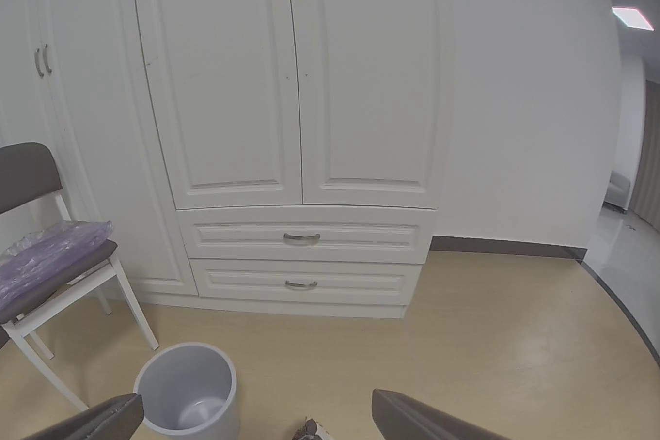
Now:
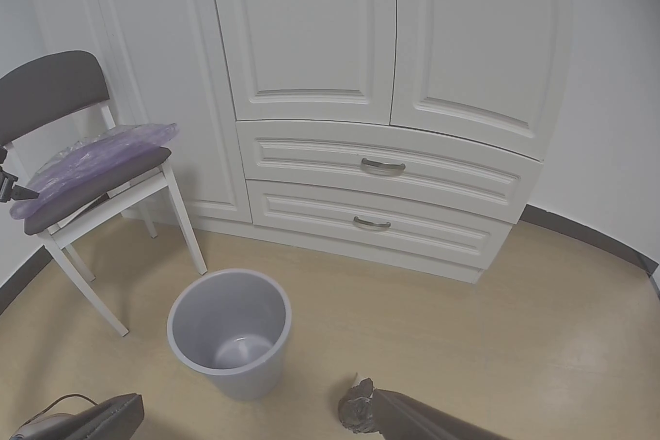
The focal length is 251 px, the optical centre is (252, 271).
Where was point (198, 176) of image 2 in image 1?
[146, 256]
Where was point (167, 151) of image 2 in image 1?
[113, 244]
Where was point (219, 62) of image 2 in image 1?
[158, 160]
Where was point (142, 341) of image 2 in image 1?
hidden
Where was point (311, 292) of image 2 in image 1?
[257, 352]
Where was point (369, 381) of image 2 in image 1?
[312, 421]
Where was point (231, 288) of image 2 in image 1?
[184, 359]
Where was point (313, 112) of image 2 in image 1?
[239, 200]
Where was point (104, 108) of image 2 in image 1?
[58, 197]
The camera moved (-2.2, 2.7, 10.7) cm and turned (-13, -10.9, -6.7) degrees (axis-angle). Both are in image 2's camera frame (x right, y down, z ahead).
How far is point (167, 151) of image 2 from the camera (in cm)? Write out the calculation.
Match in image 1: (113, 244)
Lens distortion: too large to triangulate
Depth by eye ≈ 57.1 cm
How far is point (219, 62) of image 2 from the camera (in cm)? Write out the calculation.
Match in image 1: (158, 160)
Lens distortion: too large to triangulate
Depth by eye ≈ 52.2 cm
